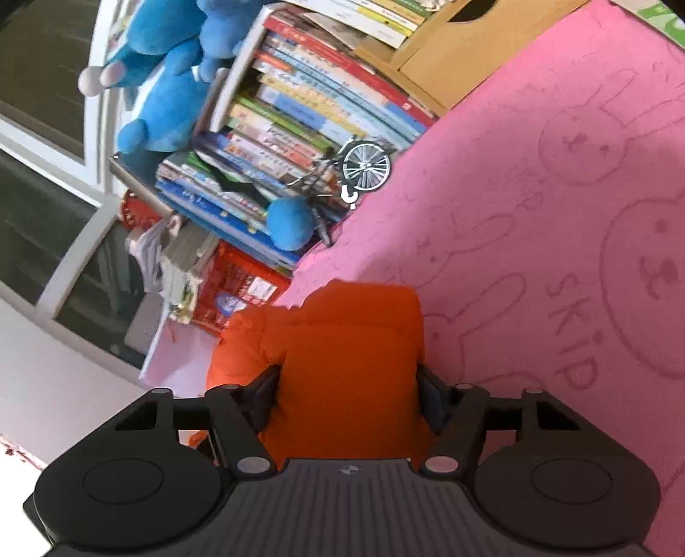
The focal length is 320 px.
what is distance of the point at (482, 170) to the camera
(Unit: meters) I'd say 0.206 m.
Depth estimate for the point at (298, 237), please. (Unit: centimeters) About 43.8 cm.
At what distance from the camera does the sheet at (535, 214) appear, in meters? 0.146 m.
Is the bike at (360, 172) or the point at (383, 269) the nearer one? Should be the point at (383, 269).
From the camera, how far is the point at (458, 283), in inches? It's about 7.1 in away.
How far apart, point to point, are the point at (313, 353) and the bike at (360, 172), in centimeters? roughly 31.6 cm
